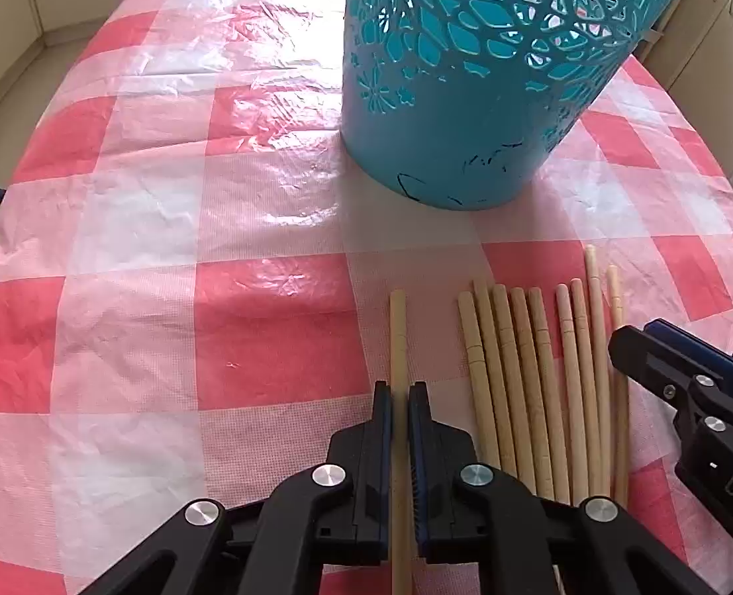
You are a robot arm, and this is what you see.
Which one is farther, camera-wise: the single wooden chopstick @ (398, 339) or the teal cut-out basket @ (501, 28)?
=> The single wooden chopstick
From this vantage point, how far off is the red-and-white checked plastic cloth @ (163, 233) (mm)?
=> 146 millimeters
please estimate depth for the spot at (628, 222)
[mm]
=> 190 millimeters
what depth is the spot at (459, 101) at
[mm]
=> 121 millimeters
